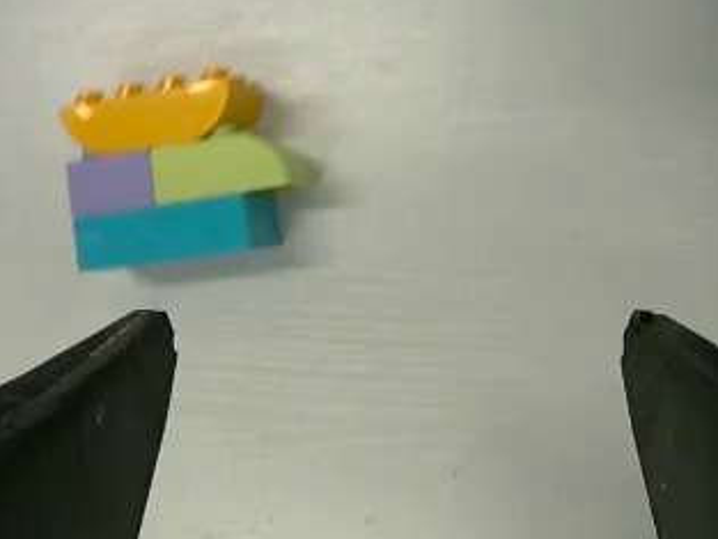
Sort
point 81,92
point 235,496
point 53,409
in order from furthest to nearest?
point 235,496 → point 81,92 → point 53,409

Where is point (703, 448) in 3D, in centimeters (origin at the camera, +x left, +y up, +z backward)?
(-4.1, -2.1, -10.8)

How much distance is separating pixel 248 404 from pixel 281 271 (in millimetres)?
50

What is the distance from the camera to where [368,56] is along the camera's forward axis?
315mm

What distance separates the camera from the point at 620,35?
294 millimetres

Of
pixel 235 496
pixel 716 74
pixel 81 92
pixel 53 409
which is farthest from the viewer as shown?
pixel 235 496

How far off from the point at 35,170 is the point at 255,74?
0.313 ft

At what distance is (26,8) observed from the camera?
1.135 ft

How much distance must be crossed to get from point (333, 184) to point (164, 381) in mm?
177

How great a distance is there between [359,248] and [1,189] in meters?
0.144

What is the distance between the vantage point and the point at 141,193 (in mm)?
304

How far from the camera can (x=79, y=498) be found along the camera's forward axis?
11.3 cm

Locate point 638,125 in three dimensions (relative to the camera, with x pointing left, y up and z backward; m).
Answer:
(-0.093, 0.048, -0.294)

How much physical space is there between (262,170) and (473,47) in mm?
84

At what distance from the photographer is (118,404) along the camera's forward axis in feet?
0.416

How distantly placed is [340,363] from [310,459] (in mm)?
36

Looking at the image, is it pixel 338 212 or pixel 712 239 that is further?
pixel 338 212

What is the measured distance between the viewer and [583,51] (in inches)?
11.68

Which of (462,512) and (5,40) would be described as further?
(5,40)

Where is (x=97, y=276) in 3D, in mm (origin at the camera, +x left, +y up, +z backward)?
(98, -2, -344)

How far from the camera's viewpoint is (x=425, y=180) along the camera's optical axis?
31.2 centimetres

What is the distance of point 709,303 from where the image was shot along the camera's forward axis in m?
0.292

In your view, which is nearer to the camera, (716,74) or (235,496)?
(716,74)
